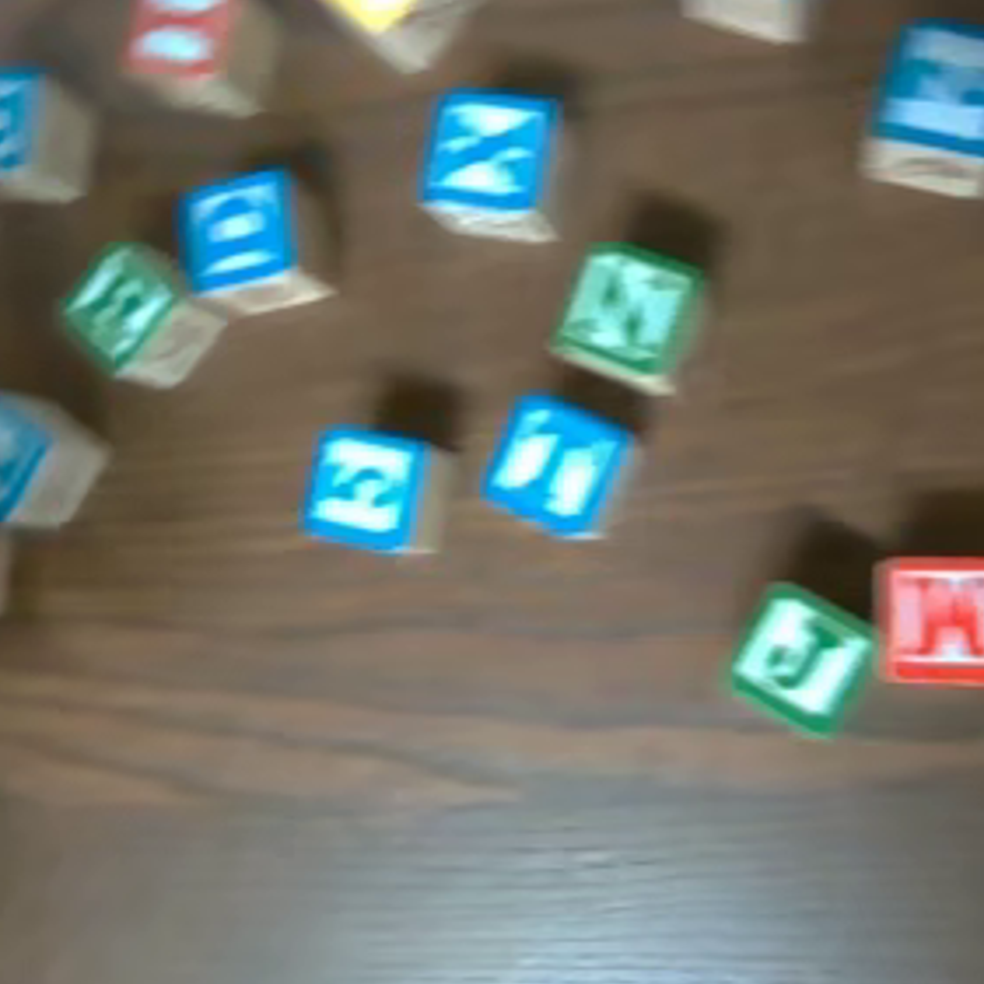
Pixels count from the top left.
The range from the camera to the blue cube @ column 565, row 453 is 30 cm.
The blue cube @ column 565, row 453 measures 3 cm across.
